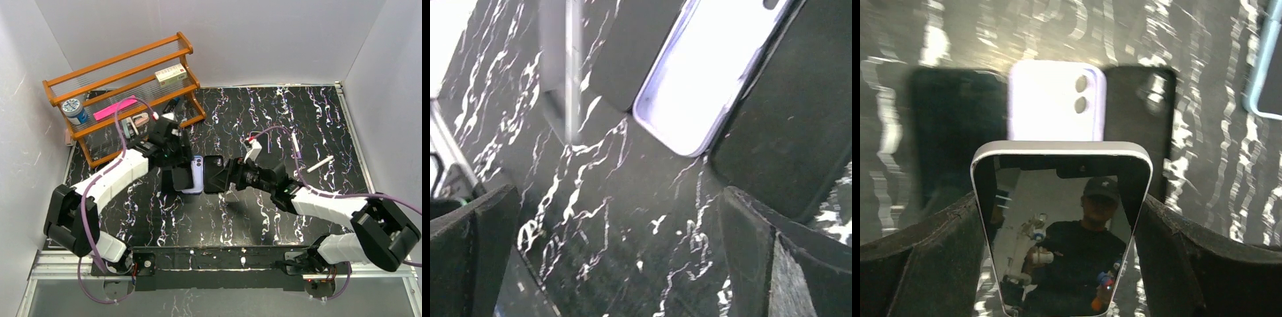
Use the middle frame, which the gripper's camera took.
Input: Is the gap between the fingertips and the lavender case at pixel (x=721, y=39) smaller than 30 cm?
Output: yes
